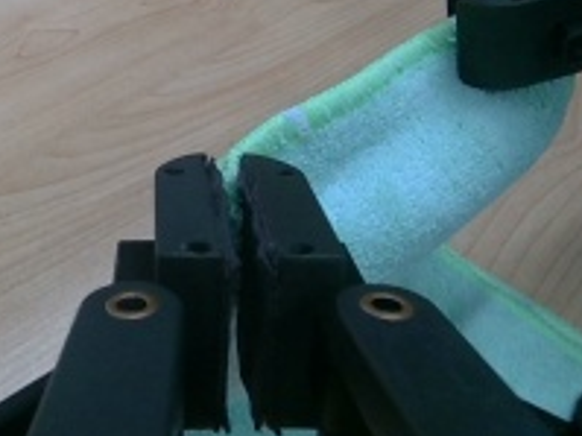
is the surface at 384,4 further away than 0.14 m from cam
Yes
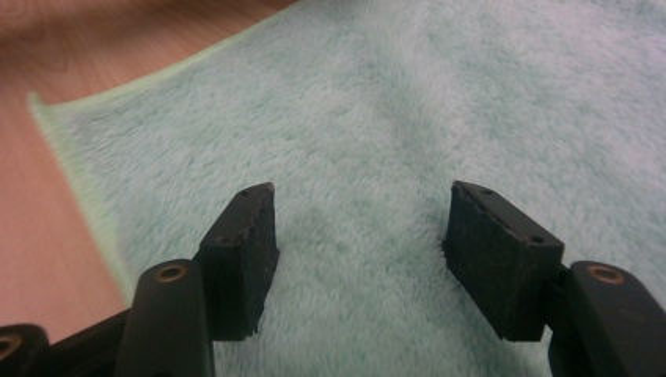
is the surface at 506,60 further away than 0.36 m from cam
No
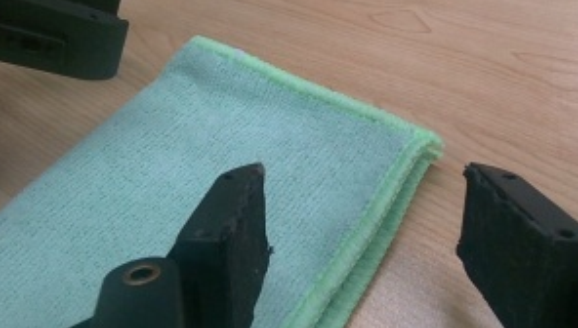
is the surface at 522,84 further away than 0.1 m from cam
Yes
